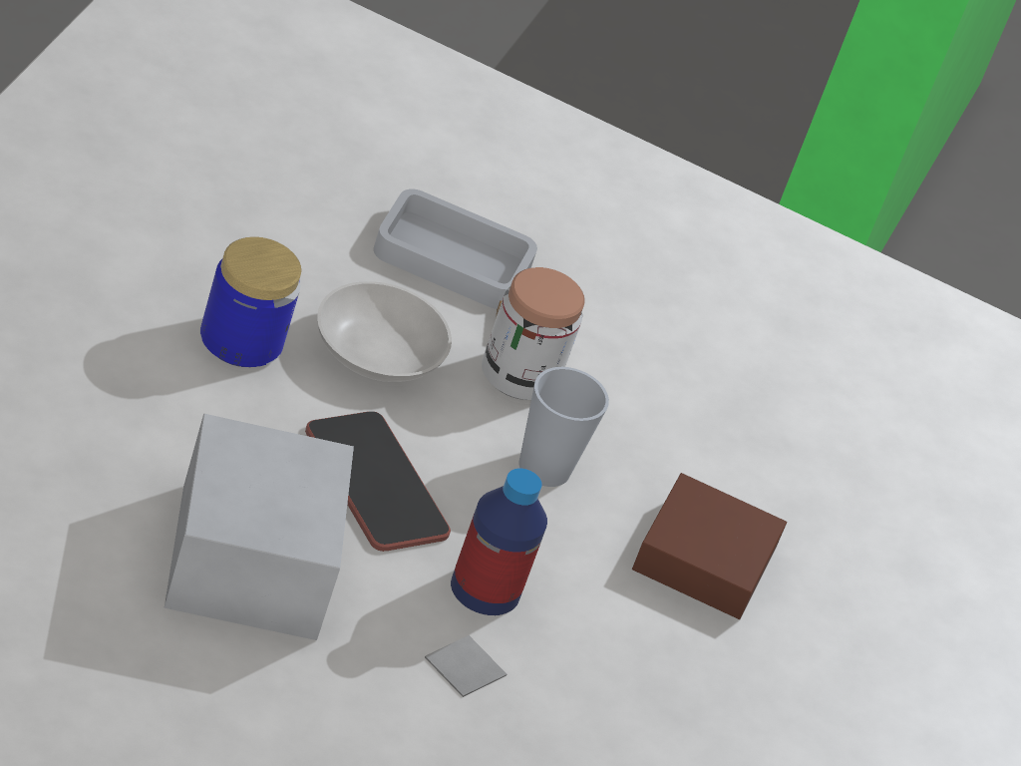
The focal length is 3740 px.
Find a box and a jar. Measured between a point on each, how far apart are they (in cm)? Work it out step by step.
Box: pixel (709, 546), depth ≈ 322.6 cm
Jar: pixel (251, 302), depth ≈ 323.8 cm
Offset across the image ≈ 44.8 cm
Depth offset = 323.8 − 322.6 = 1.2 cm
Distance = √(offset across the image² + depth offset²) = √(44.8² + 1.2²) = 44.8 cm
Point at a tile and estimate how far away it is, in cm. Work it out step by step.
Position in the image: (466, 665)
Edge pixels: (447, 645), (484, 686)
Size in pixels = √((484 − 447)² + (686 − 645)²) = 55 px
Physical size ≈ 4.8 cm
Depth = focal length × physical size ÷ size in pixels = 3740 × 4.8 ÷ 55 = 326.4 cm
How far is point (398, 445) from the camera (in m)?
3.26
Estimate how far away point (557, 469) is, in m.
3.26
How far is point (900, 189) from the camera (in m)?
5.02
